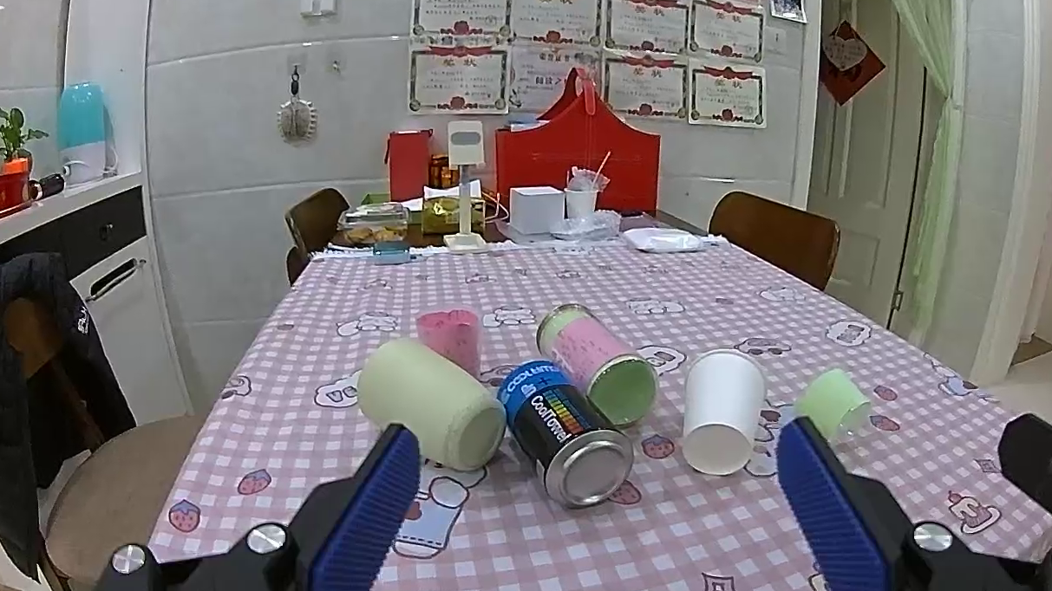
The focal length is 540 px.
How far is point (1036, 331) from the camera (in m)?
2.475
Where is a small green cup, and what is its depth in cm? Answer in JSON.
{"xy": [833, 402], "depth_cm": 41.1}
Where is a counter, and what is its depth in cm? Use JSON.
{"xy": [506, 582], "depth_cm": 28.0}
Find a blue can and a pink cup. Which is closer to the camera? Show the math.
Blue can: at (566, 431), depth ≈ 33.7 cm
Pink cup: at (449, 338), depth ≈ 47.1 cm
Depths: 33.7 < 47.1
Answer: blue can
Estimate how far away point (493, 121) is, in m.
1.415
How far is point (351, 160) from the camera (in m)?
1.325
